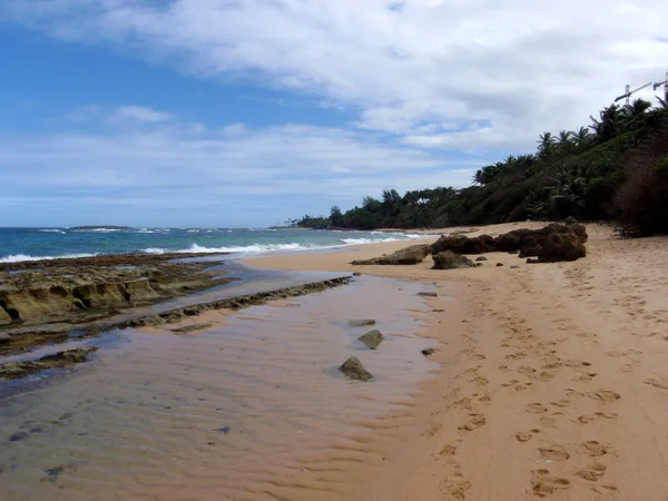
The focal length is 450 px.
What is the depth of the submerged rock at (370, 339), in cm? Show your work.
Endpoints: (362, 335), (377, 347)
Actual size ≈ 28.6 cm
Apparent size = √((377 − 362)² + (347 − 335)²) = 19 px
Distance from the camera = focal length × actual size ÷ apparent size = 450 × 28.6 ÷ 19 = 677.4 cm
